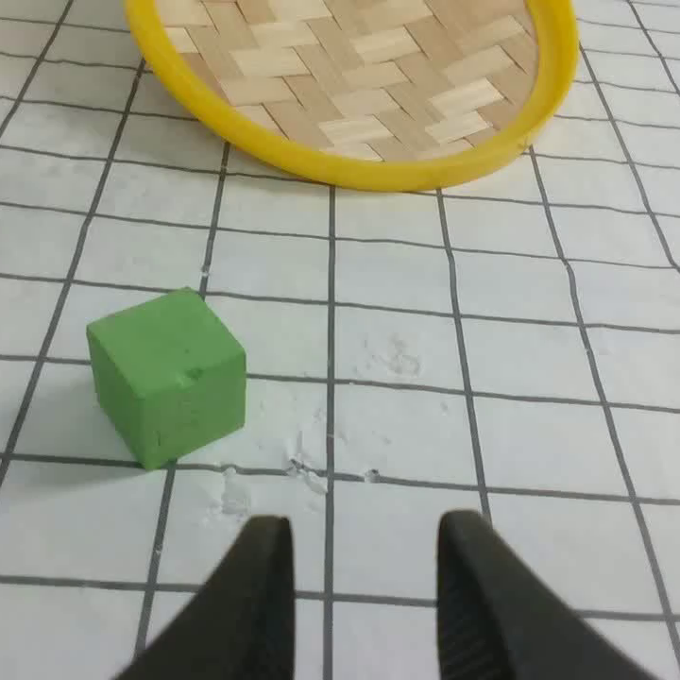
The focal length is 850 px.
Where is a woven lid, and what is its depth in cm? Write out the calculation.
Location: (381, 78)
Endpoints: (203, 80), (534, 80)
Size in the image = 534 - 203 = 331 px
Actual size ~ 15.4 cm
Distance = focal length * actual size / size in the image = 850 * 15.4 / 331 = 39.5 cm
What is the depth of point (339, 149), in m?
0.373
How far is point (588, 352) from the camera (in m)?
0.313
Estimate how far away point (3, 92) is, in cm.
39.1
